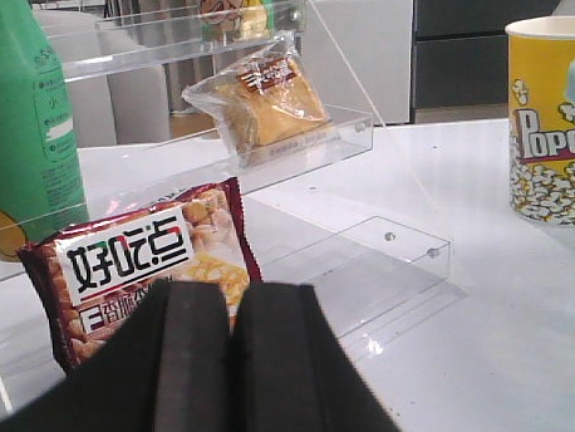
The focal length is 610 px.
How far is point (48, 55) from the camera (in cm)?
35.6
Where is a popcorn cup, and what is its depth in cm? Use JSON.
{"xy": [560, 118], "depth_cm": 53.8}
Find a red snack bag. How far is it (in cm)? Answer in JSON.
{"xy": [145, 264], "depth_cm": 36.1}
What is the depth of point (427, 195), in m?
0.674
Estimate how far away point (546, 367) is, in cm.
39.7
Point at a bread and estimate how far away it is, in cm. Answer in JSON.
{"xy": [264, 101], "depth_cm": 46.5}
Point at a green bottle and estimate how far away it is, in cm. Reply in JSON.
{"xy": [6, 101], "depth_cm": 34.2}
